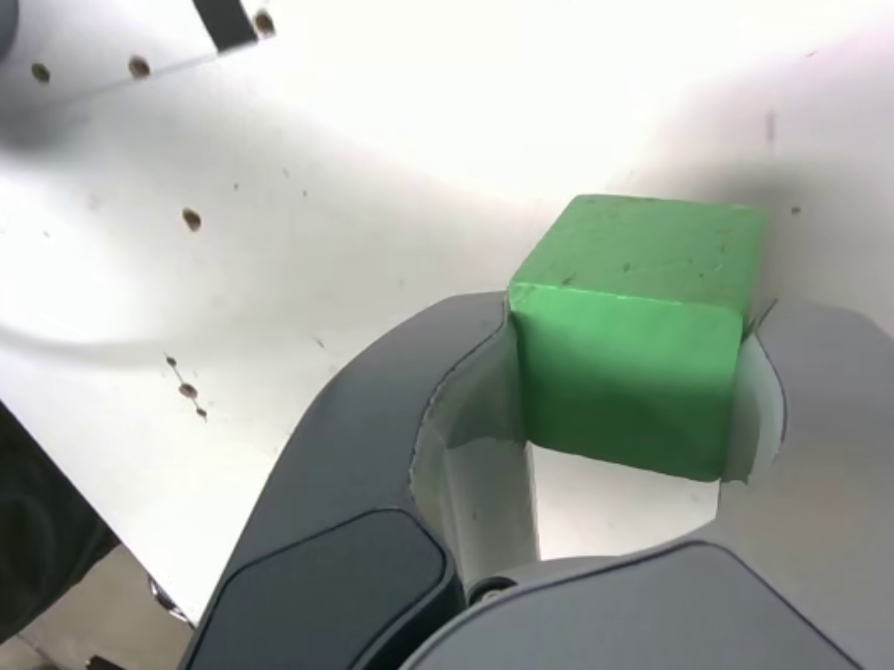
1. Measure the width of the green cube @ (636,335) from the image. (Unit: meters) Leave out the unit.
0.038
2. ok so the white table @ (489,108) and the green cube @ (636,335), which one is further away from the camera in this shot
white table
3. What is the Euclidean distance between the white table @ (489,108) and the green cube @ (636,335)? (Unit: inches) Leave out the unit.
6.7
